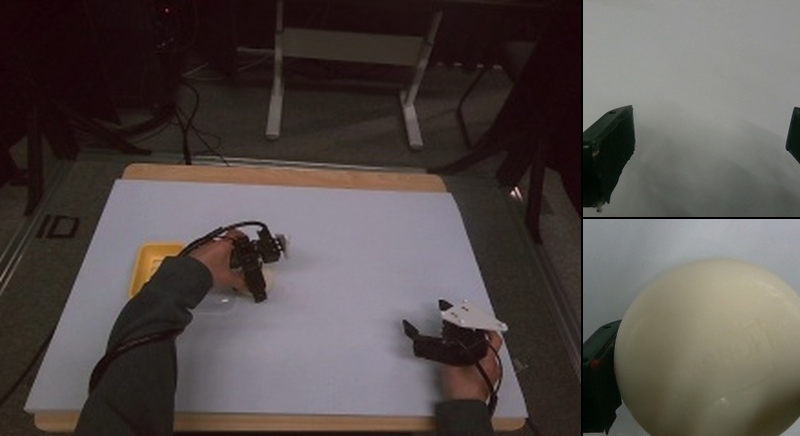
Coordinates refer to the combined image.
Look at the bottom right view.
The distance from the camera to the cream ball at pixel column 717, row 355 is 6.8 centimetres.
The z-distance from the camera to point column 584, row 397 is 6.9 centimetres.
The range from the camera to point column 679, row 411 is 7.2 centimetres.
As the crow flies, the cream ball at pixel column 717, row 355 to point column 679, row 411 is 2.2 centimetres.
Point column 597, row 374 sits 6.9 centimetres from the camera.
Along the camera's viewing axis, point column 705, row 373 is 6.9 centimetres out.
